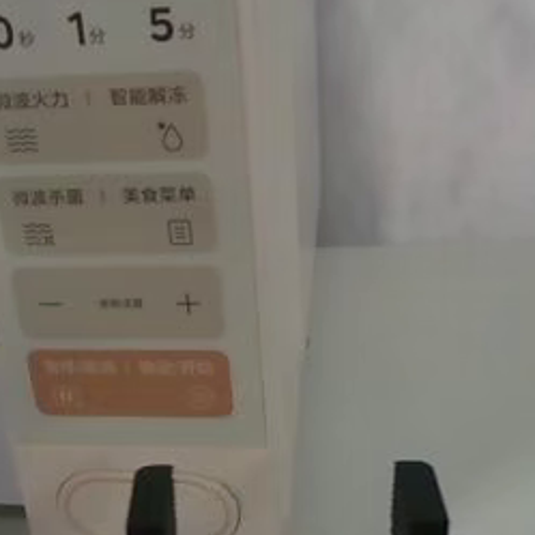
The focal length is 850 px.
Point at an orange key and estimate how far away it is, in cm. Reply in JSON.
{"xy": [136, 385], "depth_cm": 24.0}
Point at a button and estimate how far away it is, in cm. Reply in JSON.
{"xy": [207, 510], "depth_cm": 25.6}
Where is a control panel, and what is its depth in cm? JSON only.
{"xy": [104, 145], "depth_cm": 21.3}
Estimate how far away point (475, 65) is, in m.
0.54
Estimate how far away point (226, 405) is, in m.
0.24
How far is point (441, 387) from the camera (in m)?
0.38
